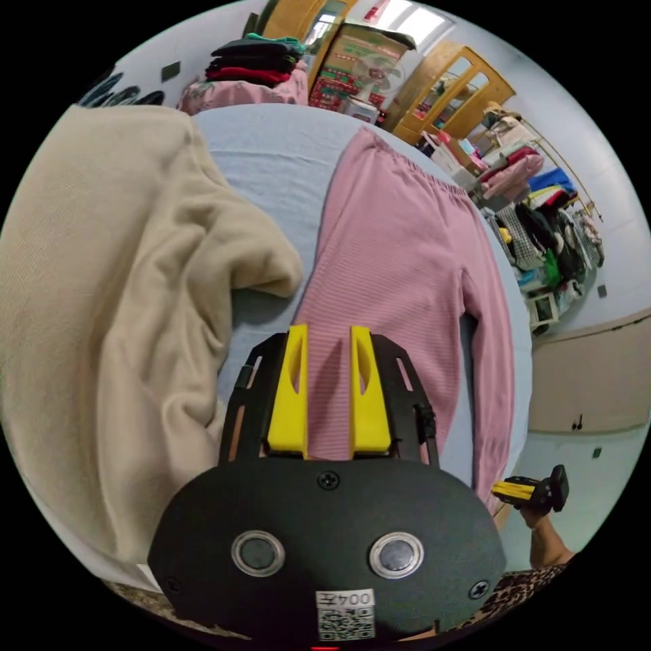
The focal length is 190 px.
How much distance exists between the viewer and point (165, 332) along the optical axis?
9.6 centimetres

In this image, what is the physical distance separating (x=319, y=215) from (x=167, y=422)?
23.5 centimetres

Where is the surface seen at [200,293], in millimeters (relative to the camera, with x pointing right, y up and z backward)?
(-91, 28, -118)

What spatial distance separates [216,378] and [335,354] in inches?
4.02

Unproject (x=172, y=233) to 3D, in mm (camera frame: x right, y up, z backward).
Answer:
(-122, 77, -108)

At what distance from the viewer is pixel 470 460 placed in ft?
0.733

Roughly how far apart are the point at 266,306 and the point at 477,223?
1.623ft

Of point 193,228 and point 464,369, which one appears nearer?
point 193,228

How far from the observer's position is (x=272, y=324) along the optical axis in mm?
164

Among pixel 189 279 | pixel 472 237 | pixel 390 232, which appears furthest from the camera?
pixel 472 237

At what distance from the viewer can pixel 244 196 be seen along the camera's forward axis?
174 millimetres

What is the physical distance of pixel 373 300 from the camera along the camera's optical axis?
0.193 metres

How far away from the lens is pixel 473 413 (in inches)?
9.16

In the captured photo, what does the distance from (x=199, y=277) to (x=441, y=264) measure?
27.1cm

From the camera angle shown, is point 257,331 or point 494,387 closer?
point 257,331

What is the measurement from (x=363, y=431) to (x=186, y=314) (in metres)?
0.138

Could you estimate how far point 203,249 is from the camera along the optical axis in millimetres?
115

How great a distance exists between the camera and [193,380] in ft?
0.343

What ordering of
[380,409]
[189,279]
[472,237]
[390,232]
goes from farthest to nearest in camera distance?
[472,237]
[390,232]
[189,279]
[380,409]

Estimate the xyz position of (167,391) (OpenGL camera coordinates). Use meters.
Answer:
(-0.096, -0.036, -0.087)

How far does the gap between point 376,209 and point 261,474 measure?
0.274 m

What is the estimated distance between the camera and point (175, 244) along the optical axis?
10.9 centimetres

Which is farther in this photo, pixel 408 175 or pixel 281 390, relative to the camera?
pixel 408 175
